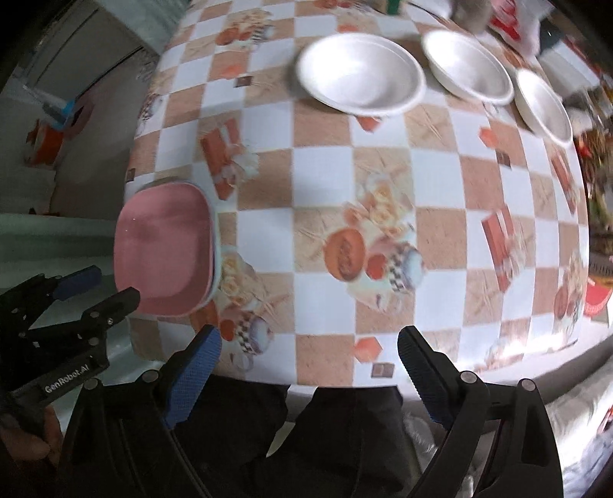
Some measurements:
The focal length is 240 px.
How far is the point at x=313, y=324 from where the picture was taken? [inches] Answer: 9.0
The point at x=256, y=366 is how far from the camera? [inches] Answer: 9.4
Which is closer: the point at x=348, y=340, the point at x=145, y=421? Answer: point at x=145, y=421
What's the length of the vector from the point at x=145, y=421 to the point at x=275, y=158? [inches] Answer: 9.3
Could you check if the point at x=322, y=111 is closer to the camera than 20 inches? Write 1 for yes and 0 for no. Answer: 1
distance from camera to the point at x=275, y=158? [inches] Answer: 8.8
